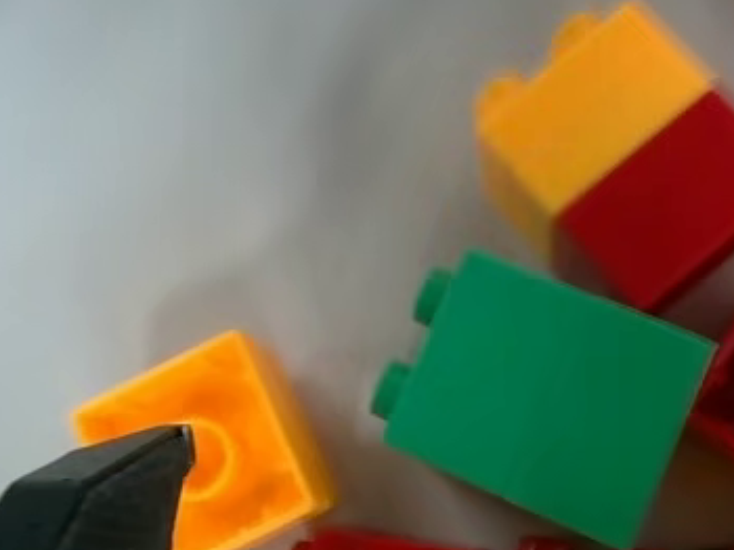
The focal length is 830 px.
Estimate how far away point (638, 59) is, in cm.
11.7
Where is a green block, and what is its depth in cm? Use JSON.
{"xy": [546, 391], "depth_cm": 11.0}
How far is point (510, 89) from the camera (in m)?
0.121
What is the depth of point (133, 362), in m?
0.143
